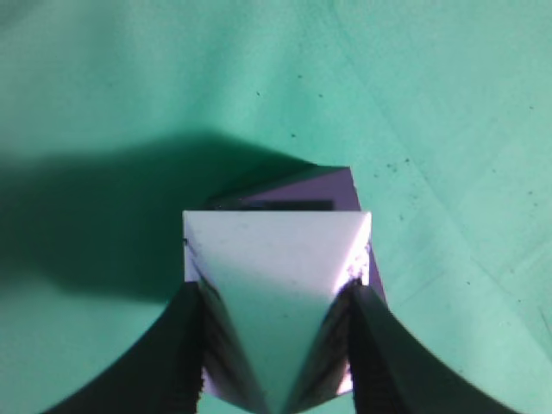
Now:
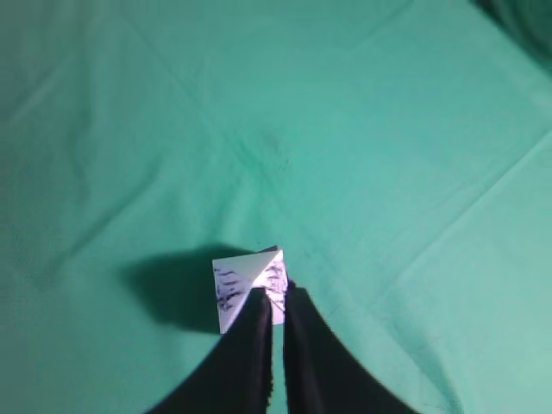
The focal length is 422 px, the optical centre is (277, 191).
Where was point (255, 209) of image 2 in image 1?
[289, 62]
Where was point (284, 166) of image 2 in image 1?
out of view
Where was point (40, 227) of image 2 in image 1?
out of view
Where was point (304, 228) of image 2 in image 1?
[383, 110]
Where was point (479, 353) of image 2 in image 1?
out of view
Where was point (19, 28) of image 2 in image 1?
out of view
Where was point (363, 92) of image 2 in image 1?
out of view
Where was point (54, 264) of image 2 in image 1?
out of view
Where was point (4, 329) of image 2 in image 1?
out of view
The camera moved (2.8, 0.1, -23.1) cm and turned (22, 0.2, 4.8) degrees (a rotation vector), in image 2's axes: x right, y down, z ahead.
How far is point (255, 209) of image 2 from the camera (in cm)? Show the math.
Same point in image 1: (289, 62)
Lens distortion: small
With the camera's turn undone = (289, 62) rotated by (-22, -0.2, -4.8) degrees = (283, 227)
Shift in x = 283 − 255 = 28 px
Pixels from centre = 283 − 277 = 6 px
Depth = (focal length × move right − pixels from centre × move ahead) ÷ shift = (422 × 2.8 − 6 × (-23.1)) ÷ 28 = (1181.6 − (-138.6)) ÷ 28 = 1320.2 ÷ 28 = 47.1 cm
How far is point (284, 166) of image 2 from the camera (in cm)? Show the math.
Same point in image 1: out of view, so can't triangulate
Estimated depth ≈ 48.2 cm
